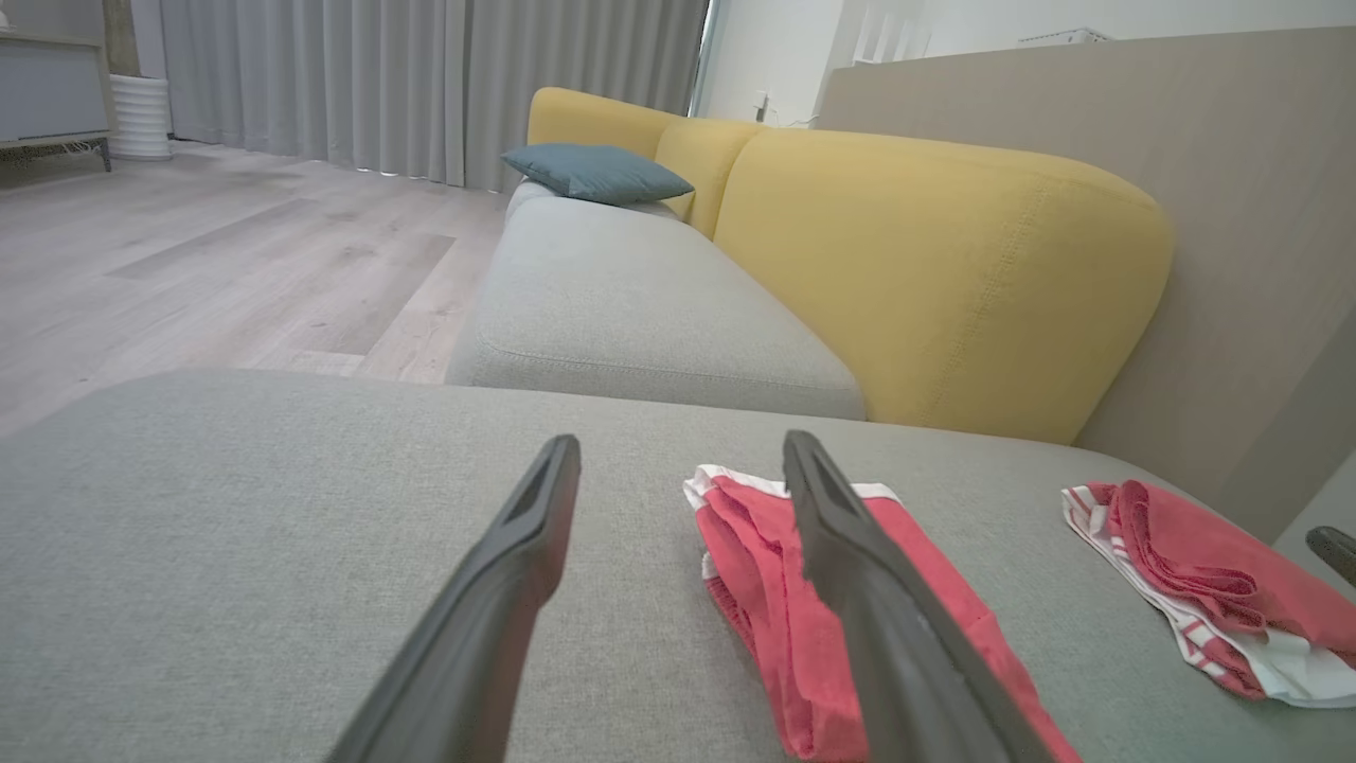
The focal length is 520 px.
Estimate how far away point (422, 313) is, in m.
1.441
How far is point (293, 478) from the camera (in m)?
0.292
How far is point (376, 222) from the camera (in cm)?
219.7
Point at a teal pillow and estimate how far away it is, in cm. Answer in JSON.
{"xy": [595, 173], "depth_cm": 159.4}
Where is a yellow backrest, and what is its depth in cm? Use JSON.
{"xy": [967, 261], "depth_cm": 64.8}
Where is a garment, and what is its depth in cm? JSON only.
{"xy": [788, 628], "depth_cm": 19.9}
